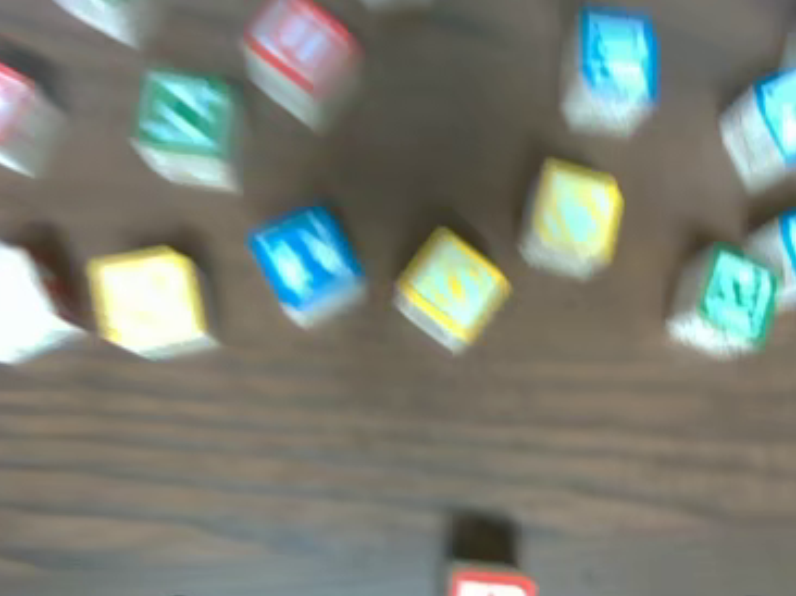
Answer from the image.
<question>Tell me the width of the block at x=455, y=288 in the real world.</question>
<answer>35 mm</answer>
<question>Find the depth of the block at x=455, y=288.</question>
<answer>262 mm</answer>
